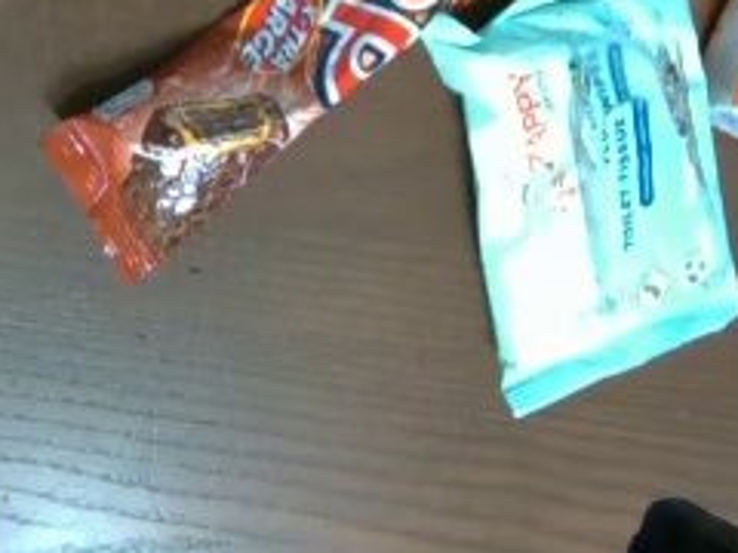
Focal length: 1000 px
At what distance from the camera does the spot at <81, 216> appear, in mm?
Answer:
294 mm
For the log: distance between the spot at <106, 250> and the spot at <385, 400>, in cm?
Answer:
10.4 cm
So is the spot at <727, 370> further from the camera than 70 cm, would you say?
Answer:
No
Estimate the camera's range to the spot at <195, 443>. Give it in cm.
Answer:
32.1 cm
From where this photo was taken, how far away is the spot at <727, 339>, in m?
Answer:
0.372 m
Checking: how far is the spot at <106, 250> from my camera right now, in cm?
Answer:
29.9 cm
